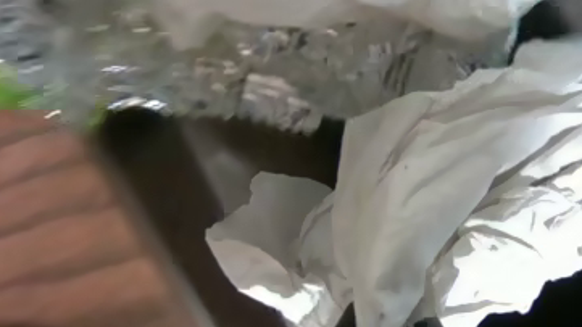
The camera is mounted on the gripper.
Q: Measure how far the spot at x=513, y=5 and the spot at x=397, y=8 are from each other. (in mm) Answer in JSON.
A: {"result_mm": 19}
Q: From where this photo was taken, how far away is the spot at x=266, y=145 in mm? Answer in JSON.
A: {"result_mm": 127}
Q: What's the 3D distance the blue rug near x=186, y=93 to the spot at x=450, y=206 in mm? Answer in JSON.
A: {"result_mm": null}
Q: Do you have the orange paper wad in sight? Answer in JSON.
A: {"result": false}
